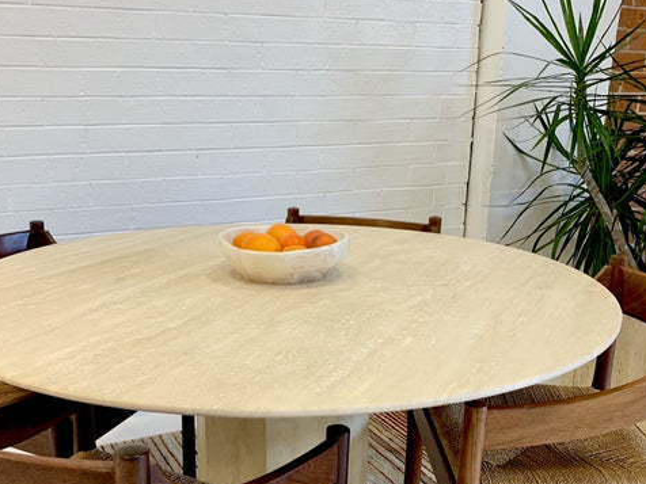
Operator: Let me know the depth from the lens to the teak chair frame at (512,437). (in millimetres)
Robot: Roughly 2214 mm from the viewpoint.
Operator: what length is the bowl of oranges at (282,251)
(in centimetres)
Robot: It's about 26.7 cm long.
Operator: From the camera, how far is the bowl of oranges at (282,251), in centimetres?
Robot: It's roughly 247.9 cm from the lens.
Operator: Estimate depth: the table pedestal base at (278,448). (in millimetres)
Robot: Somewhere near 2558 mm.
